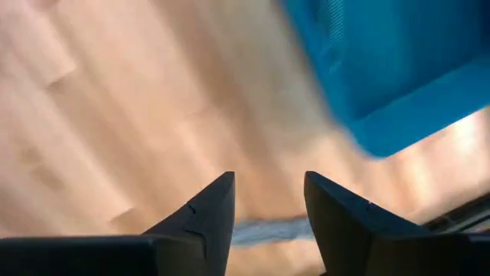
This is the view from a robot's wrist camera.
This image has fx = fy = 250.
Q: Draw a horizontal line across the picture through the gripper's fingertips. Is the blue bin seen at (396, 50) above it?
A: Yes.
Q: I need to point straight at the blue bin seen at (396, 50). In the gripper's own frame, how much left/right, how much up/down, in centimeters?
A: 13.2 cm to the right, 5.1 cm up.
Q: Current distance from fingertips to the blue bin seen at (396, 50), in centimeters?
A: 21.4 cm.
